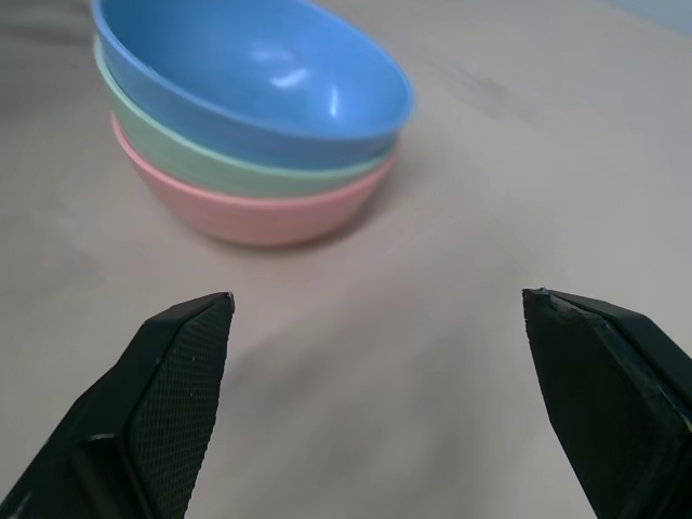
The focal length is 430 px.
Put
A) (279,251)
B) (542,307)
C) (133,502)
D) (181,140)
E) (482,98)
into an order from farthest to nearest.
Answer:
(482,98), (279,251), (181,140), (542,307), (133,502)

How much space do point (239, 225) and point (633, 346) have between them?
160 millimetres

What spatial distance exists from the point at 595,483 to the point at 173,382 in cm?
7.1

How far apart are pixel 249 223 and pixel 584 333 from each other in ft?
0.483

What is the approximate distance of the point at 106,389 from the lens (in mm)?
62

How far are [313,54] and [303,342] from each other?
0.175 metres

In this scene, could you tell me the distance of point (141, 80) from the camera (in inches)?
5.96

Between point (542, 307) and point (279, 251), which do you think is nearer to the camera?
point (542, 307)

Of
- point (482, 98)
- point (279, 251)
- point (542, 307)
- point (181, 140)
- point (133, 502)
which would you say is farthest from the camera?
point (482, 98)

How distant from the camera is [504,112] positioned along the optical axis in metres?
0.361

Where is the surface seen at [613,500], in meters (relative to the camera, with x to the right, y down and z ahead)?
(0.043, 0.038, 0.066)

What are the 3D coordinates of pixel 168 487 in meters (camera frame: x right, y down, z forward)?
(-0.026, 0.035, 0.065)

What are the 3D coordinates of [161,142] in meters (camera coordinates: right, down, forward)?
(-0.070, -0.046, 0.165)

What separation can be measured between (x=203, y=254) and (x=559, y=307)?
180 mm

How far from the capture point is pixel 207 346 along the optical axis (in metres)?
0.084

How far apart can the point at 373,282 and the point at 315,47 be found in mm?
149

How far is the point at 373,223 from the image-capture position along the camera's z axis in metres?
0.258

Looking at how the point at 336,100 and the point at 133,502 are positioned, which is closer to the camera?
the point at 133,502

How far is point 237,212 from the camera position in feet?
0.605

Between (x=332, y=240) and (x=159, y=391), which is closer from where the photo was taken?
(x=159, y=391)

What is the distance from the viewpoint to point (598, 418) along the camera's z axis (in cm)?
6.9

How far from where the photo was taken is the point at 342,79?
10.13 inches

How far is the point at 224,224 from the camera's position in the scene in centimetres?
19.4
